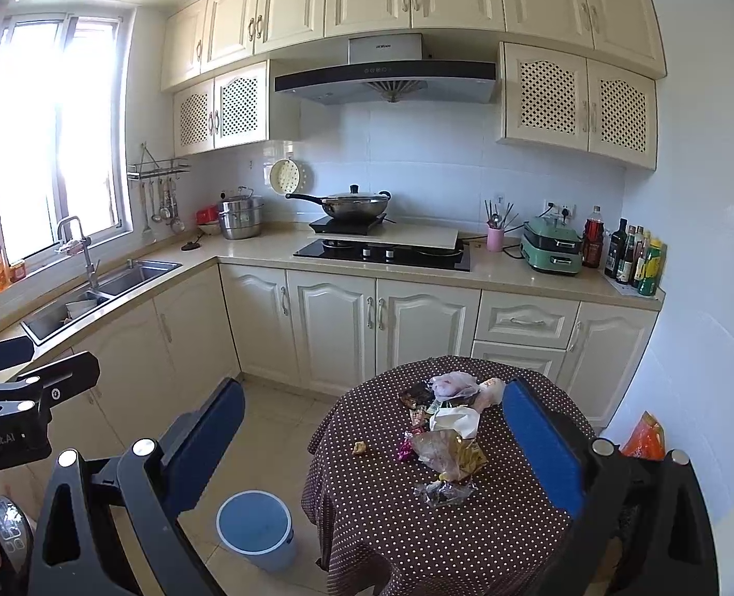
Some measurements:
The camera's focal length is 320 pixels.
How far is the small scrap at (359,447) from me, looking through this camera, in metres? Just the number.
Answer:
0.52
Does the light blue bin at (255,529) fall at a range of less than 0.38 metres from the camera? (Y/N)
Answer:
N.
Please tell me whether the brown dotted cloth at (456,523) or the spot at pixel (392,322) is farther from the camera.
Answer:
spot at pixel (392,322)
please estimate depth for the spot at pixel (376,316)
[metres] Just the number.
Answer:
1.26
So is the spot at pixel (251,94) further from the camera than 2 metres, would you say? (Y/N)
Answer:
N.
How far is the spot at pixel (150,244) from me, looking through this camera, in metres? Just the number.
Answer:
1.51
